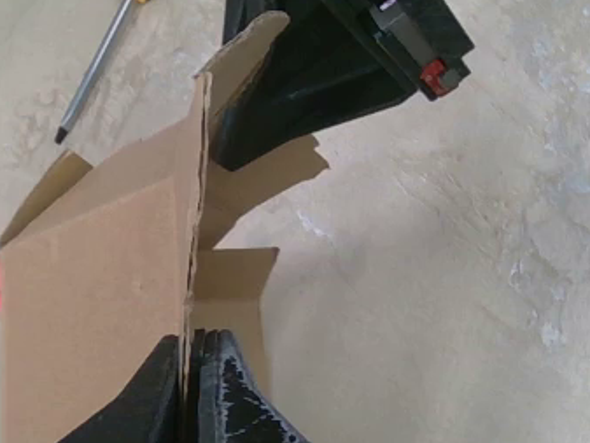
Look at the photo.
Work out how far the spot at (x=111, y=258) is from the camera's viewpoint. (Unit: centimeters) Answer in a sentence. The spot at (x=111, y=258) is at a depth of 19.4 centimeters.
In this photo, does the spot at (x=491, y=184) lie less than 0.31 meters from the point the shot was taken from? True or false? false
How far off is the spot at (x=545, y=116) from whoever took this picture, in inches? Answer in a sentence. The camera sees the spot at (x=545, y=116) at a depth of 16.0 inches.
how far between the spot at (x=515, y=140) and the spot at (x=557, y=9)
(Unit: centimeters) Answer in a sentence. The spot at (x=557, y=9) lies at a distance from the spot at (x=515, y=140) of about 8.2 centimeters.
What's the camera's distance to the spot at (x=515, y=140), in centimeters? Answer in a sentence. Seen from the camera, the spot at (x=515, y=140) lies at a depth of 40.5 centimeters.
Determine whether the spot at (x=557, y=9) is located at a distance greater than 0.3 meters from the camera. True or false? true
